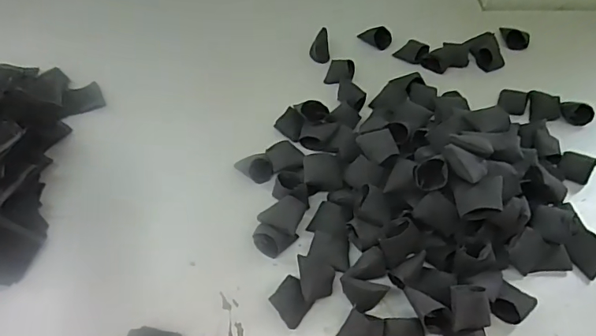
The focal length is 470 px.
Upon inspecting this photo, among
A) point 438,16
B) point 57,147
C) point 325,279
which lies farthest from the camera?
point 438,16

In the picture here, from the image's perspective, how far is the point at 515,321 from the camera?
1.427 ft

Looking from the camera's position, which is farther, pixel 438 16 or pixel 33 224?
pixel 438 16

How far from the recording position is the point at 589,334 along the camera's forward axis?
0.434 m

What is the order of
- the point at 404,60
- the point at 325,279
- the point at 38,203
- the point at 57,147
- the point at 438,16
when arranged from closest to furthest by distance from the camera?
the point at 325,279
the point at 38,203
the point at 57,147
the point at 404,60
the point at 438,16

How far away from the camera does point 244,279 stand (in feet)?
1.515

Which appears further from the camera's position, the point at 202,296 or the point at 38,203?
the point at 38,203

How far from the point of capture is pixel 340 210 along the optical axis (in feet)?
1.570

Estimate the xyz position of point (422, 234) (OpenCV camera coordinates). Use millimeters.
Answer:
(125, 66, 466)

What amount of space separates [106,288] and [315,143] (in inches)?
10.62

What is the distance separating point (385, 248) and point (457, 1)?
49.1cm

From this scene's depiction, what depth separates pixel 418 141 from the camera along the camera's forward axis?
0.495 m

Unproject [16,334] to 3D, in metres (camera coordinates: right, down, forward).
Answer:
(-0.259, 0.152, 0.430)

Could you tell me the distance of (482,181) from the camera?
425mm

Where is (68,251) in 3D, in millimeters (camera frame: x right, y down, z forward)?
(-234, 85, 477)

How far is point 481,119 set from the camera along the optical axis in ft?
1.667

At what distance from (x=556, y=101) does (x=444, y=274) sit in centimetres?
29.6

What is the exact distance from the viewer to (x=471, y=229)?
1.489 feet

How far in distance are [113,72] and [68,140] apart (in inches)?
4.69

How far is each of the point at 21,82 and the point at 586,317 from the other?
681 millimetres

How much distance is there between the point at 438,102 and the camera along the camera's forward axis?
1.894ft
